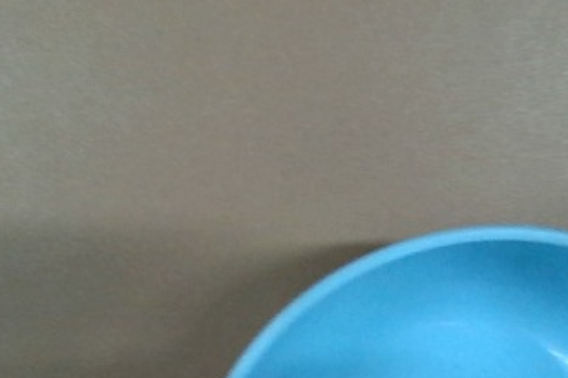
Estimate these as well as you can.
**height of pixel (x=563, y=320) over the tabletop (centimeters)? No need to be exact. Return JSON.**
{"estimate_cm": 2}

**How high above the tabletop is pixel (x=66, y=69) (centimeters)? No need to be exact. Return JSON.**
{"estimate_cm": 0}

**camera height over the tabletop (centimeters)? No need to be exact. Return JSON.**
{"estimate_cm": 20}

